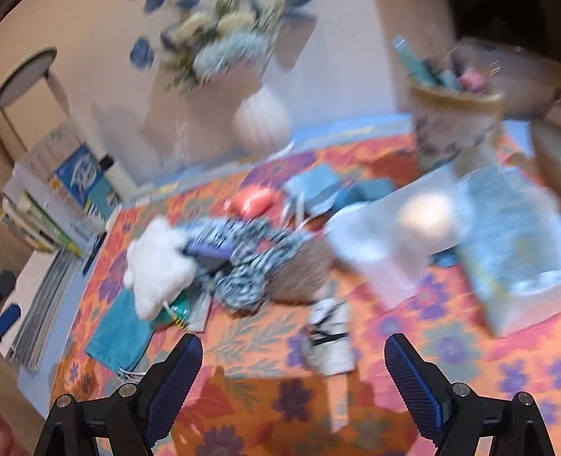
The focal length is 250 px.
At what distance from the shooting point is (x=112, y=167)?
477 millimetres

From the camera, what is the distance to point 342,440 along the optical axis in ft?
0.375

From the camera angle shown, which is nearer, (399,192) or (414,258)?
(414,258)

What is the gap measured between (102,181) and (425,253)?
679 mm

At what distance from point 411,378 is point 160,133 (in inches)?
23.44

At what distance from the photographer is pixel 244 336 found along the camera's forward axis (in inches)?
7.76

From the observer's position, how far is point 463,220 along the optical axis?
15.7 cm

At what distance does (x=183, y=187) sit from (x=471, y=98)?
1.534 feet

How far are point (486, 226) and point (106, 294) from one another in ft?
1.557

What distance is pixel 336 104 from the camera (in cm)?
44.0

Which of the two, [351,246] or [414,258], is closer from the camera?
[414,258]

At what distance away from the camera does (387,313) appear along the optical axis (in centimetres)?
16.9

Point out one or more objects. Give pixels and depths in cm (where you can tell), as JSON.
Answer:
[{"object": "clear plastic box", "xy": [528, 264]}, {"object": "fluffy white plush toy", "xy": [157, 264], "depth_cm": 20.1}, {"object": "orange floral cloth", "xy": [248, 429], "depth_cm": 13.8}, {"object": "crumpled black-and-white patterned fabric", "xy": [248, 260], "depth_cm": 20.1}, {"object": "flat teal cloth pouch", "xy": [120, 338], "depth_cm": 22.6}]

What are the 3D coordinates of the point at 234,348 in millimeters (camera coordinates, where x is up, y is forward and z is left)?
(-99, 191, 39)

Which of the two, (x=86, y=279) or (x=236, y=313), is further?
(x=86, y=279)

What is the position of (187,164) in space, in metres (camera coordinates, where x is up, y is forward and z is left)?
(0.153, 0.554, 0.216)

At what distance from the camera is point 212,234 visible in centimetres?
24.1

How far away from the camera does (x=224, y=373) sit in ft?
0.579
